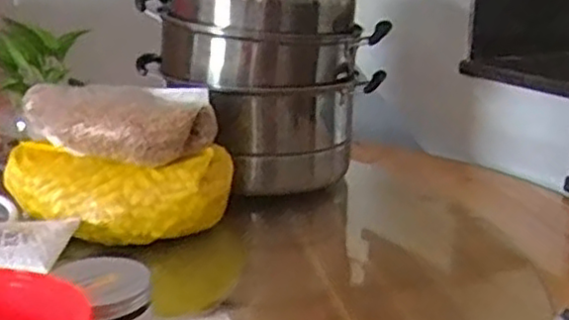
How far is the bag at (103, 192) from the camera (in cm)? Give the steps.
Edge pixels: (3, 186), (231, 189)
Actual size ≈ 27.4 cm
Size in pixels = √((231 − 3)² + (189 − 186)²) = 228 px
Focal length ≈ 710 px
Distance = focal length × actual size ÷ size in pixels = 710 × 27.4 ÷ 228 = 85.3 cm
